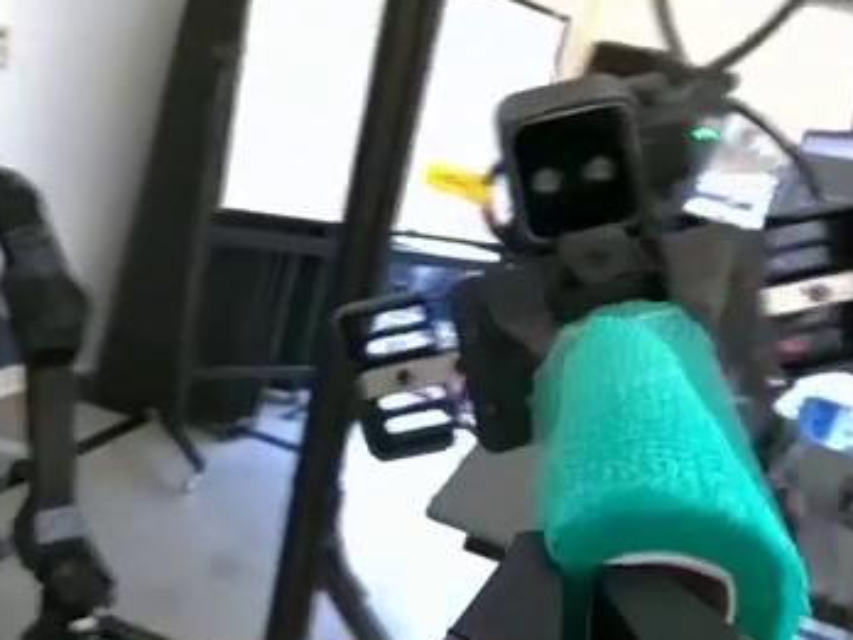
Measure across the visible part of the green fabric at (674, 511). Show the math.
Actual size ≈ 3.0 cm
Edges: (543, 528), (771, 500)
Apparent size = √((771 - 543)² + (528 - 500)²) = 230 px
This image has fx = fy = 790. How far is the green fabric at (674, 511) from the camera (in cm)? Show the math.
Distance = focal length · actual size / apparent size = 790 · 3.0 / 230 = 10.3 cm
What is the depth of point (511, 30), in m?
2.94
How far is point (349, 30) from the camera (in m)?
2.59
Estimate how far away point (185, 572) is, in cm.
223.1
